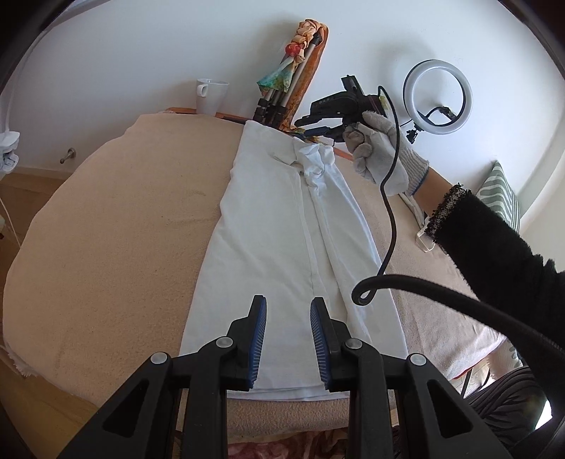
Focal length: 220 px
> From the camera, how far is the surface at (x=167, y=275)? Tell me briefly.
6.6 inches.
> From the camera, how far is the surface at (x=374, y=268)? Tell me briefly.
10.5 inches.
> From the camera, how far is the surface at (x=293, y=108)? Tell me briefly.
19.2 inches.
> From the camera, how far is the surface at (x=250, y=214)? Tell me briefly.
9.7 inches.
